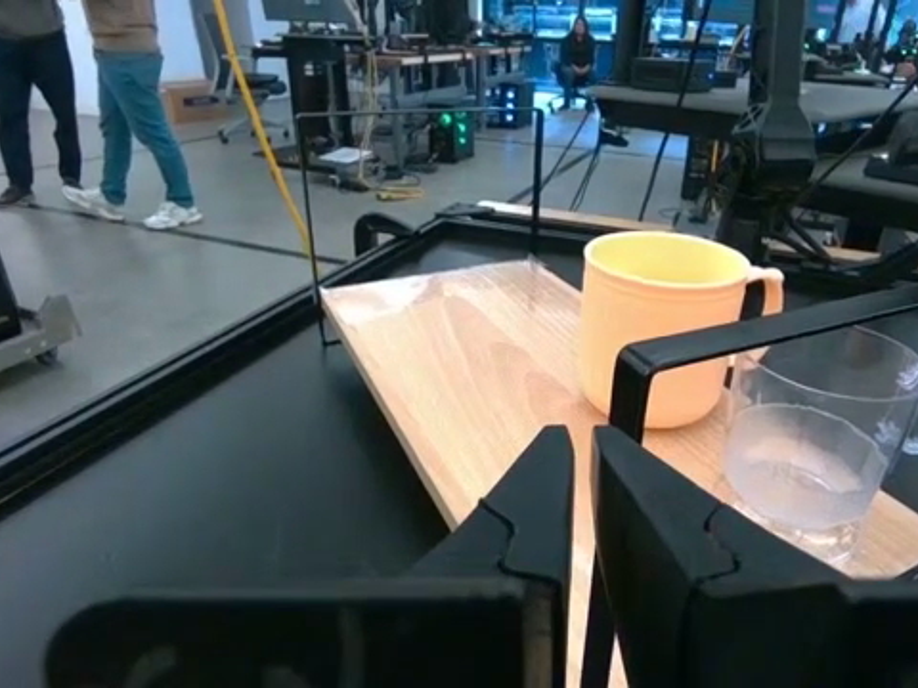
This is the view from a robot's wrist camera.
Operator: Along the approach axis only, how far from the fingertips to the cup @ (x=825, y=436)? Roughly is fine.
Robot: It's 12 cm.
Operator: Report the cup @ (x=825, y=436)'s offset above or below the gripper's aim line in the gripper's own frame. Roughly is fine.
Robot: Move 6 cm down.
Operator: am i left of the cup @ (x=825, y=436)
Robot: yes
